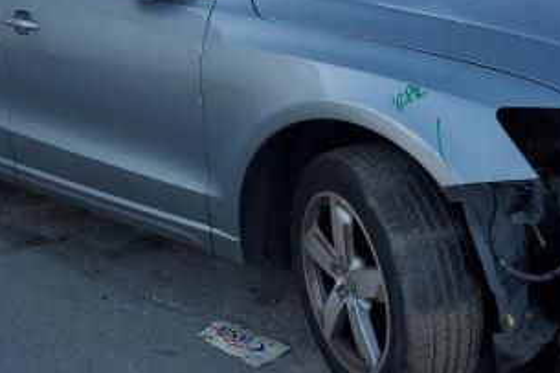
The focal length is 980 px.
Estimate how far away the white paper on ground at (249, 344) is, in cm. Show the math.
Edges: (203, 327), (278, 359)
Real size ≈ 29.3 cm
Apparent size = √((278 - 203)² + (359 - 327)²) = 82 px
Distance = focal length × real size / apparent size = 980 × 29.3 / 82 = 350.2 cm
